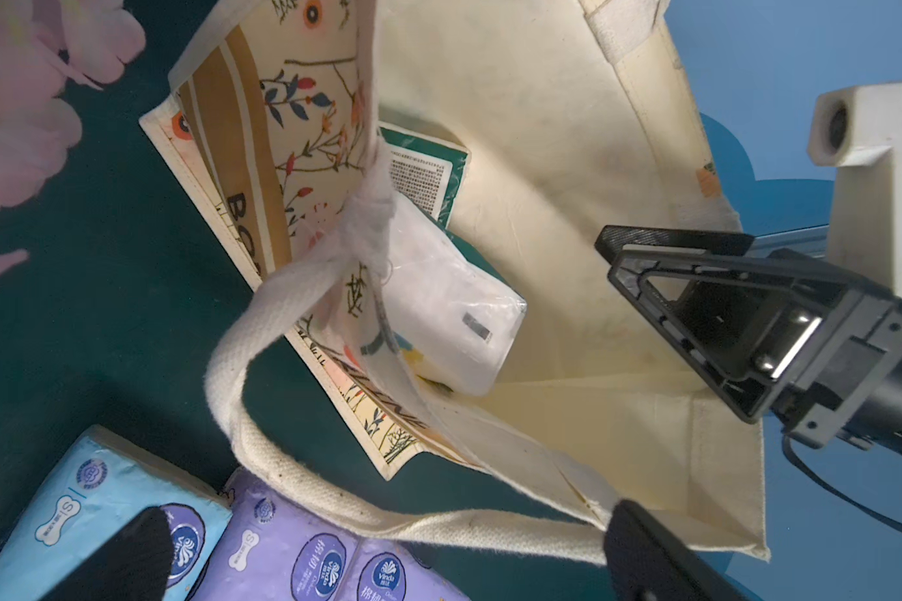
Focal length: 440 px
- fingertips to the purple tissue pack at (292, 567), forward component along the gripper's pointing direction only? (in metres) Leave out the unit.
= 0.111
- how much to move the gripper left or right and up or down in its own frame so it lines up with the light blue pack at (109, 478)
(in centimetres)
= left: 16.2 / down: 13.4
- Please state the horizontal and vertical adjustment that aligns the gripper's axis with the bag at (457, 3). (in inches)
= right: 1.4 / up: 3.6
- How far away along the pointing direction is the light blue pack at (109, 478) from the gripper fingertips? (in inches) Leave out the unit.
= 4.1
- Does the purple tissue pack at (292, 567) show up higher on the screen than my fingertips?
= no
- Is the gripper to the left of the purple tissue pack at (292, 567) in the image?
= no
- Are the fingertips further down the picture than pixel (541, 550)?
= no
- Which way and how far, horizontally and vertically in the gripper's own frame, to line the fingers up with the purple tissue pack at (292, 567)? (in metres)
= left: 0.069 / down: 0.229
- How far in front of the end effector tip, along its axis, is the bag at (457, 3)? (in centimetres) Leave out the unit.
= 21.2
